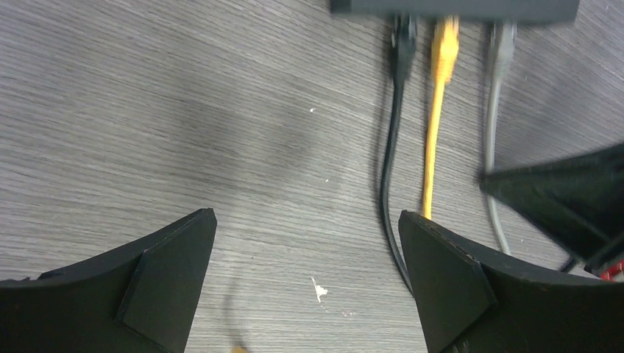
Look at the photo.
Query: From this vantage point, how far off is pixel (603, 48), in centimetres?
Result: 25.2 centimetres
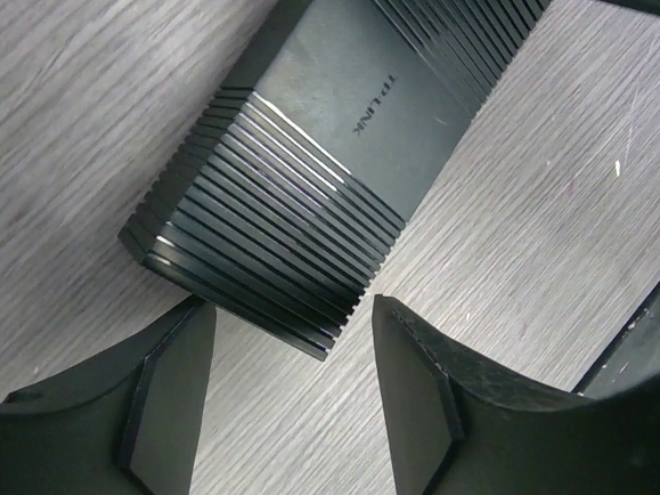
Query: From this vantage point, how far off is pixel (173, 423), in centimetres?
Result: 9.8 centimetres
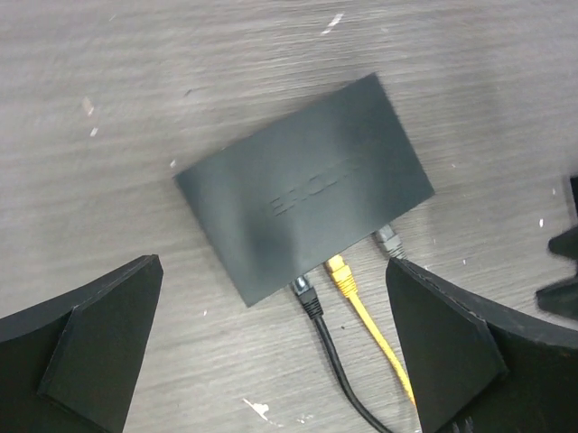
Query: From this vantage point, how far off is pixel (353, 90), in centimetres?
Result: 27.2 centimetres
